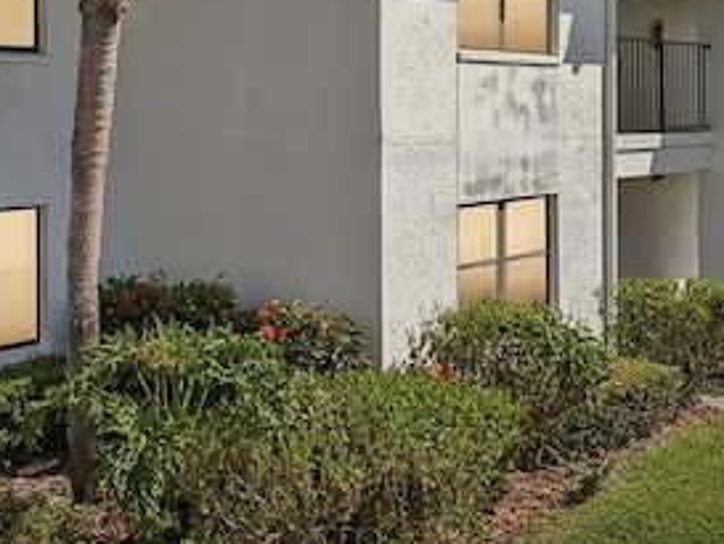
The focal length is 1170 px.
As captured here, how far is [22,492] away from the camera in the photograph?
10.5 m

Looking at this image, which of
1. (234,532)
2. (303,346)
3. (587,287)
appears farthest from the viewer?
(587,287)

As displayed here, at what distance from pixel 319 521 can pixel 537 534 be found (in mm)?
2296

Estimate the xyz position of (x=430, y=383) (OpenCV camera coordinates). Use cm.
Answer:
(59, 96, 1061)

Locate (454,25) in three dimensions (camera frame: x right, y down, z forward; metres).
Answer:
(1.03, -2.75, 13.06)

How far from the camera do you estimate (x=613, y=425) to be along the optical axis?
41.8 ft

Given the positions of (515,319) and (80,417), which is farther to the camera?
(515,319)

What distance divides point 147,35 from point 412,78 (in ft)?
10.9

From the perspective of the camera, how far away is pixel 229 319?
1230cm

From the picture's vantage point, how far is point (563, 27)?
14.9 metres

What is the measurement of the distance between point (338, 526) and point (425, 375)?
2579mm

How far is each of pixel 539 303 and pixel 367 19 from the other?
15.0ft

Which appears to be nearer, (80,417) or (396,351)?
(80,417)

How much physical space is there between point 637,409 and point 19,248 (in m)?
6.81

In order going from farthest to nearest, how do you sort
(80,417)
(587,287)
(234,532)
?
(587,287) → (80,417) → (234,532)

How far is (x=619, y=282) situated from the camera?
15068 millimetres

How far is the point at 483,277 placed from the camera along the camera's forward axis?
14166 millimetres

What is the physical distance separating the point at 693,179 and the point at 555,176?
233 inches

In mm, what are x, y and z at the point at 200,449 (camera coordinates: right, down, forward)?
(-1200, 1300, 8732)

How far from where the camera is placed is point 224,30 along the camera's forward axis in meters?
13.0

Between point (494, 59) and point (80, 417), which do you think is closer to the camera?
point (80, 417)

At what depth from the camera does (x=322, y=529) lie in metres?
8.71

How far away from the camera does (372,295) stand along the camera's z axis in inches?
486
